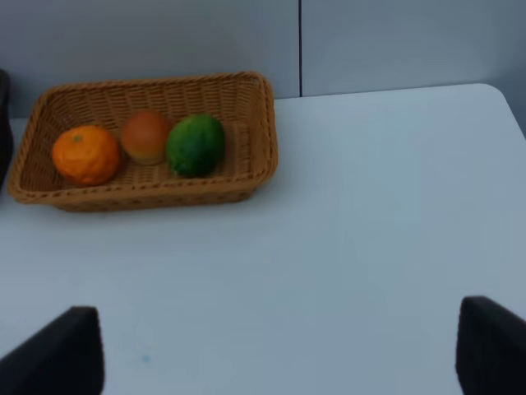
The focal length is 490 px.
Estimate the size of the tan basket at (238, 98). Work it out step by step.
Real size: about 29.7 cm
Edges: (18, 152), (275, 134)
Size in the image = sqrt((275 - 18)^2 + (152 - 134)^2) = 258 px
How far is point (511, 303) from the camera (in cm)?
48.3
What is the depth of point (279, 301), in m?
0.505
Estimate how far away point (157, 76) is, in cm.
65.8
